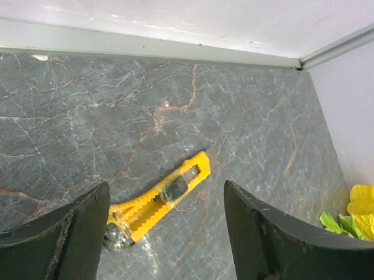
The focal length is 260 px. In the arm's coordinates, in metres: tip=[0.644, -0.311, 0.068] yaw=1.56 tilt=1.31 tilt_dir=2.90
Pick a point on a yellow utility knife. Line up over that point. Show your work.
Yellow utility knife: pixel (160, 200)
Spot straight below the gripper: (128, 200)
Error right in the picture ~ 0.029 m
Error up in the picture ~ 0.003 m
Picture right, in the arm's axes = (cos(yaw), sin(yaw)) = (cos(1.56), sin(1.56)) = (0.011, 1.000)
Picture up, in the arm's axes = (-sin(yaw), cos(yaw)) = (-1.000, 0.011)
Move = error right * picture right + error up * picture up = 0.029 * (0.011, 1.000) + 0.003 * (-1.000, 0.011) = (-0.003, 0.029) m
New position = tip + move = (0.644, -0.311) + (-0.003, 0.029) = (0.641, -0.282) m
Distance to move = sqrt((-0.003)**2 + 0.029**2) = 0.029 m
Lined up before the move (within 0.02 m)? 0.029 >= 0.02, so no
